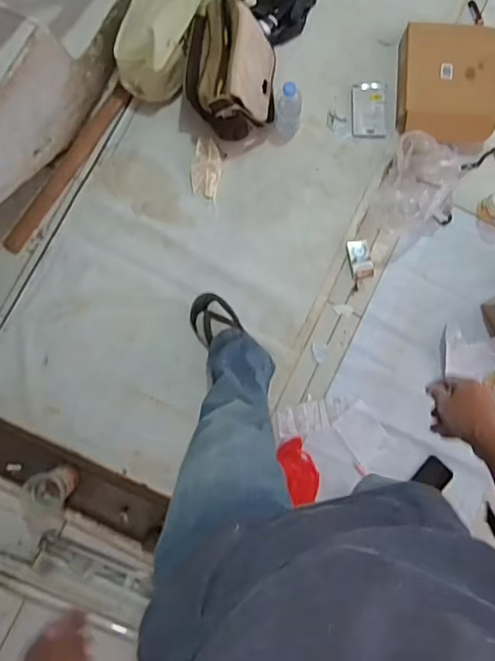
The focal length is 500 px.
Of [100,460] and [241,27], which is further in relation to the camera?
[100,460]

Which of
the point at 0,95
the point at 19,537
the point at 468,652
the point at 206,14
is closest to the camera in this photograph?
the point at 468,652

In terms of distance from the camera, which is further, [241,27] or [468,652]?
[241,27]

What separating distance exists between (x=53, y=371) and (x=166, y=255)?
15.90 inches

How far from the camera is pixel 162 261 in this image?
135.9cm

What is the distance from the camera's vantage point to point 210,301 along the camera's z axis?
132.1 centimetres

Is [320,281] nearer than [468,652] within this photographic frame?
No

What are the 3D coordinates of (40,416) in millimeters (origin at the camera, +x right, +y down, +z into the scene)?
(-504, 193, 1390)

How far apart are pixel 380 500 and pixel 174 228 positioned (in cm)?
96.8

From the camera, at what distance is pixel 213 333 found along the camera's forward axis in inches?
51.02

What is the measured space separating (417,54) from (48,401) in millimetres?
1317

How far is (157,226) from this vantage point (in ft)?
4.421

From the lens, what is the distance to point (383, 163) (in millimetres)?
1305

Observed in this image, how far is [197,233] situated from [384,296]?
529 mm

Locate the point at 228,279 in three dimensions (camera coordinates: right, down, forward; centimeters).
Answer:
(-4.6, -14.5, 134.2)

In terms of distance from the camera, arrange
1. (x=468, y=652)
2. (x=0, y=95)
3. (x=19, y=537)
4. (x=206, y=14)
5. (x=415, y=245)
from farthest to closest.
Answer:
1. (x=19, y=537)
2. (x=415, y=245)
3. (x=206, y=14)
4. (x=0, y=95)
5. (x=468, y=652)

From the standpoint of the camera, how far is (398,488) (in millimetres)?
585

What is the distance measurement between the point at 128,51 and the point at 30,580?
126.0 centimetres

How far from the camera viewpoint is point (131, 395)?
139.1cm

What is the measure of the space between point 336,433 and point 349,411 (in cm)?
6.6

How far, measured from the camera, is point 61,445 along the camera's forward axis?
4.555ft

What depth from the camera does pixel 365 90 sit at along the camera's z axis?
1.292 metres

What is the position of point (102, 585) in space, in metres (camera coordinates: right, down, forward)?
(-0.323, 0.572, 1.354)
